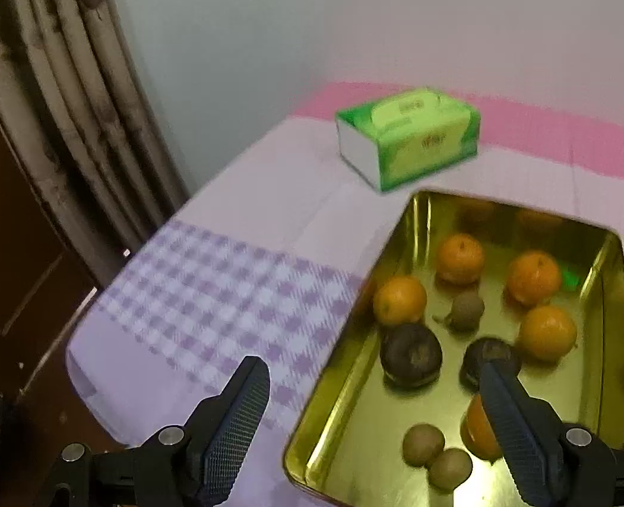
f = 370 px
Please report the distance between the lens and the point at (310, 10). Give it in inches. Approximately 21.0 inches.
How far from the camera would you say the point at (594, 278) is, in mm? Approximately 233 millimetres.
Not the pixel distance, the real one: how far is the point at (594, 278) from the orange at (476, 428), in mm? Approximately 173 millimetres.
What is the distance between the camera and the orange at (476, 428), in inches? Approximately 6.7 inches.
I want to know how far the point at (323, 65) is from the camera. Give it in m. Approximately 0.606 metres.
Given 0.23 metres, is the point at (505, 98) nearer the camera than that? No.
